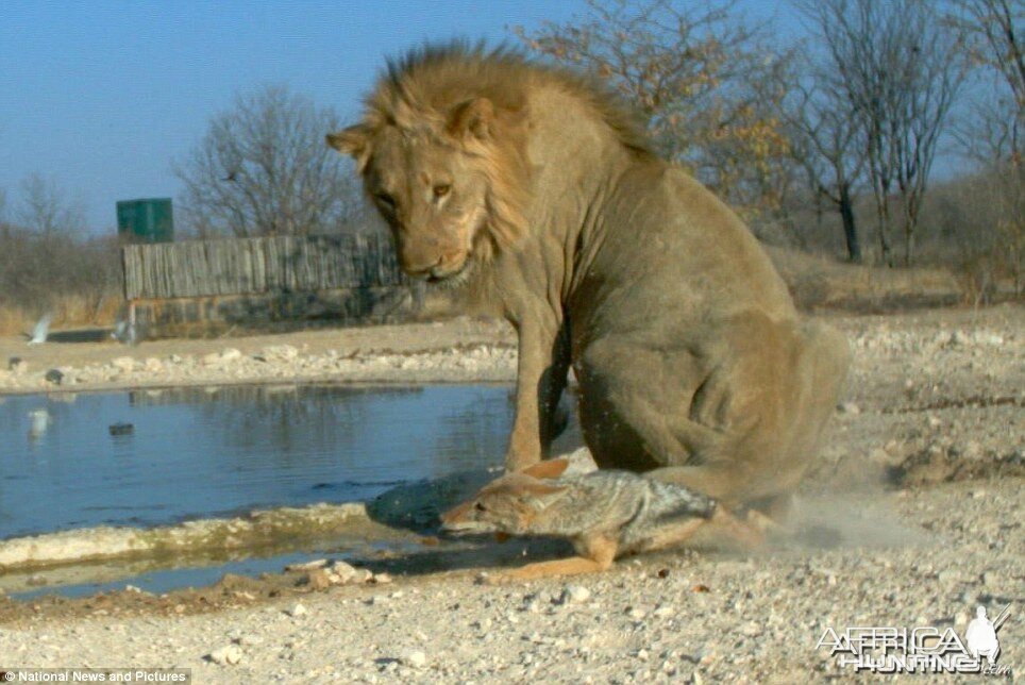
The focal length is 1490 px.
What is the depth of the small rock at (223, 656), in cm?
542.2
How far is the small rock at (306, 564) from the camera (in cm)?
734.8
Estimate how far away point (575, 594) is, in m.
5.992
